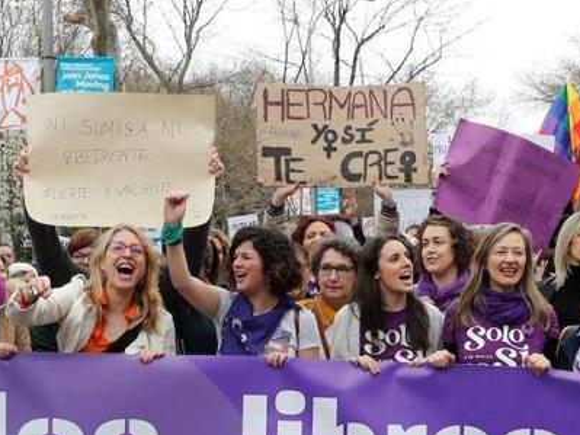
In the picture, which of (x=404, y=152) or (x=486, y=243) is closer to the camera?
(x=486, y=243)

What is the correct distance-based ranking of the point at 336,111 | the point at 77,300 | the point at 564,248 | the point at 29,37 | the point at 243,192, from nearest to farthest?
the point at 77,300 → the point at 564,248 → the point at 336,111 → the point at 29,37 → the point at 243,192

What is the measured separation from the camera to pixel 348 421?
401cm

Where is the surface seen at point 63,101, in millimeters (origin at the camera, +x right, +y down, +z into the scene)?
(-902, -465, 4760)

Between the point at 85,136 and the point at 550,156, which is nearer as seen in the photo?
the point at 85,136

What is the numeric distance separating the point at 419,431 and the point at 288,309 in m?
0.74

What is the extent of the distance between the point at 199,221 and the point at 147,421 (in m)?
0.98

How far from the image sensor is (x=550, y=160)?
6481 millimetres

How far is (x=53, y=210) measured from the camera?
4.71 meters

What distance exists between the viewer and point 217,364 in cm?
409

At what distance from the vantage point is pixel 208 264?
6.39m

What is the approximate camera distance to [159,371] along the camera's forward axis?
13.5ft

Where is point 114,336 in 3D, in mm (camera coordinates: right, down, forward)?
(-626, 426, 4249)

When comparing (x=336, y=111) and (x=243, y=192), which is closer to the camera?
(x=336, y=111)

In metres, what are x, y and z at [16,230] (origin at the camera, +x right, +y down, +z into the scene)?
(-7.60, 0.36, 33.36)

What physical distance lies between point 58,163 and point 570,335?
2120mm

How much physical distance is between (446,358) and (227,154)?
35329mm

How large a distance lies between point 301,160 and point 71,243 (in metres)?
1.46

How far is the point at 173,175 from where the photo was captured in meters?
4.82

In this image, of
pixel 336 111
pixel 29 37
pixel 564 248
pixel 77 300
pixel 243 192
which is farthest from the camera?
pixel 243 192

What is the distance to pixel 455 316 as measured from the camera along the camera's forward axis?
4.35 m

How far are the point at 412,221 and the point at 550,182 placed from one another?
21.8 feet

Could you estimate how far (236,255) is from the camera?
14.5 feet
